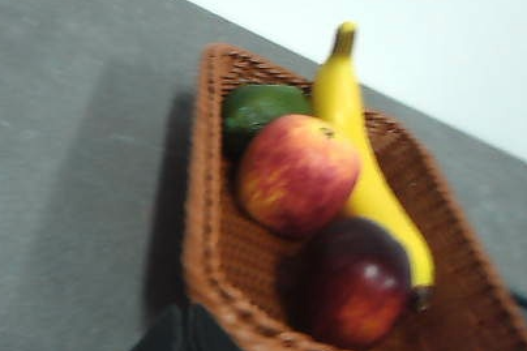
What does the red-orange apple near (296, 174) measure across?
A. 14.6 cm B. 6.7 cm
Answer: B.
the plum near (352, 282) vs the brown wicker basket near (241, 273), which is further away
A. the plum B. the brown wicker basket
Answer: B.
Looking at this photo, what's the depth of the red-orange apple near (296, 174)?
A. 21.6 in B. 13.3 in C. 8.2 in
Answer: B.
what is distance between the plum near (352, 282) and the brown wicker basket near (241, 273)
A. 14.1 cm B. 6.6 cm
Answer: B.
